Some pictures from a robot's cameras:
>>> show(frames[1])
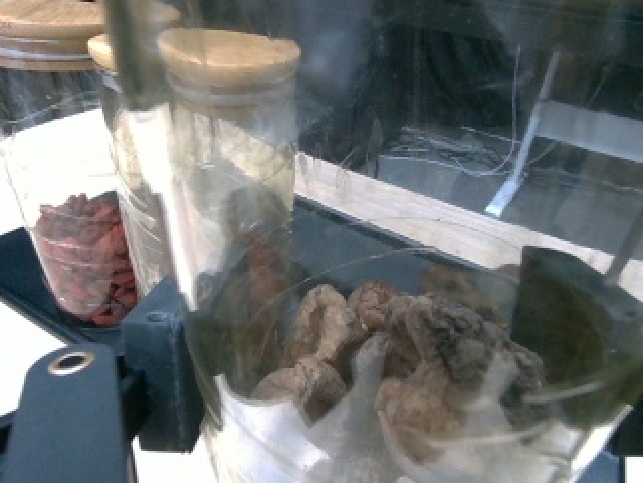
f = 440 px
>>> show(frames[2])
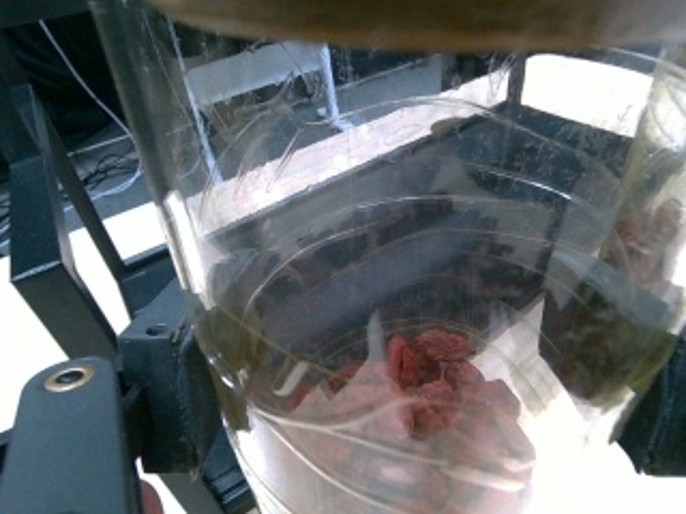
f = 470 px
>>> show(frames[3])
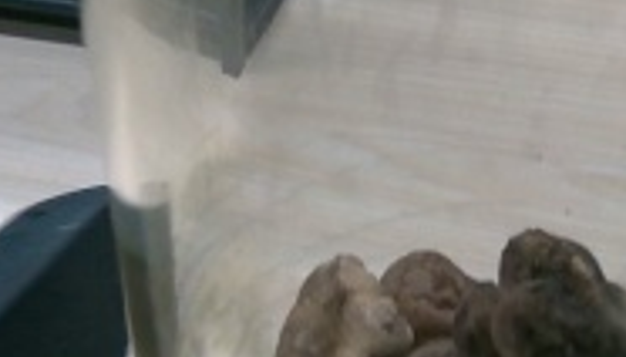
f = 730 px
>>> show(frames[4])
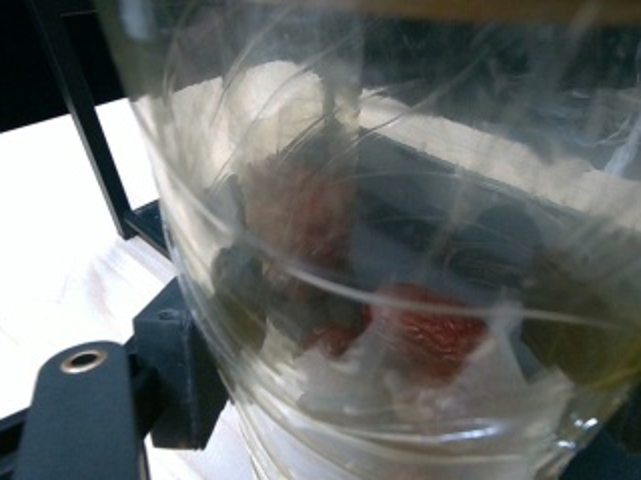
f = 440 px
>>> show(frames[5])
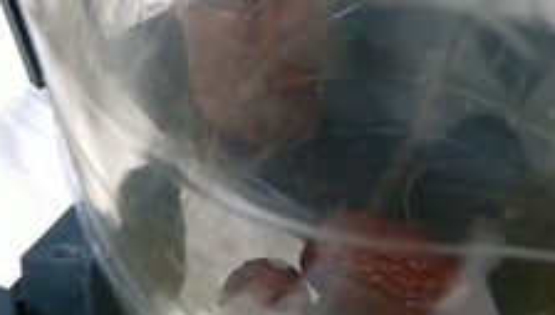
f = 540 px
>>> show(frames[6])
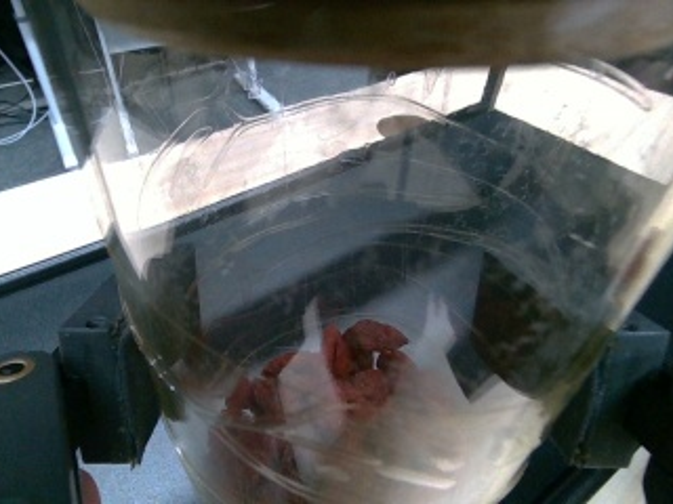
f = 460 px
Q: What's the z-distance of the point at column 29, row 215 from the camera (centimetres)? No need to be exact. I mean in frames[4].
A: 31
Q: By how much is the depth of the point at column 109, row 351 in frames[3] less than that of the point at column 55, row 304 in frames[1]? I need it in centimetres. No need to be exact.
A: 17
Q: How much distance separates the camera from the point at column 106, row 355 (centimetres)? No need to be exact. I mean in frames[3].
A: 8
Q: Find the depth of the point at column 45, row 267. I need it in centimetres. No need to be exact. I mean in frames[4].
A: 27
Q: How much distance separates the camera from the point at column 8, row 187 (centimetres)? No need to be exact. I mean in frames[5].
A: 23
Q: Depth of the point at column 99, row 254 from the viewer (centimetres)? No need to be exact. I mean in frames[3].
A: 8
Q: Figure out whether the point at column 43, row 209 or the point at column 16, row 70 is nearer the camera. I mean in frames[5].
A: point at column 43, row 209
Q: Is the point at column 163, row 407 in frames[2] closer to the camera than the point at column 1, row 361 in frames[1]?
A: yep
